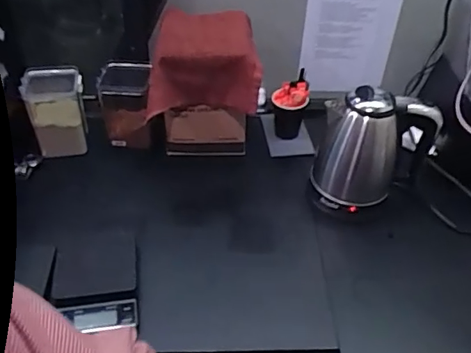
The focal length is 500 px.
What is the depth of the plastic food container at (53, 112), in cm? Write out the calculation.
Edges: (49, 66), (49, 158)
Physical size ≈ 18.9 cm
Size in the image = 158 − 66 = 92 px
Depth = focal length × physical size ÷ size in the image = 500 × 18.9 ÷ 92 = 102.7 cm
